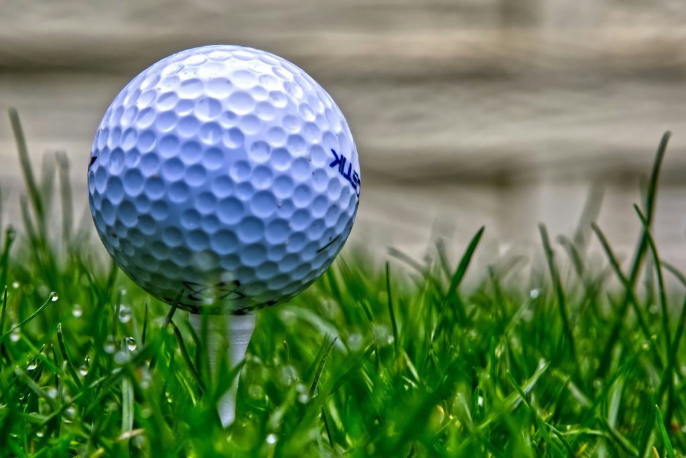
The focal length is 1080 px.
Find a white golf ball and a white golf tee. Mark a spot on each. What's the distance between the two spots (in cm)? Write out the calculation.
White golf ball: pixel (224, 179), depth: about 16.1 cm
White golf tee: pixel (234, 353), depth: about 16.8 cm
Offset in the image plane: about 2.7 cm
Depth offset = 16.8 - 16.1 = 0.7 cm
Total distance = sqrt(offset in the image plane^2 + depth offset^2) = sqrt(2.7^2 + 0.7^2) = 2.8 cm
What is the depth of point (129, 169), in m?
0.165
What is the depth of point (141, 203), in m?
0.163
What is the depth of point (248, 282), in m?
0.167
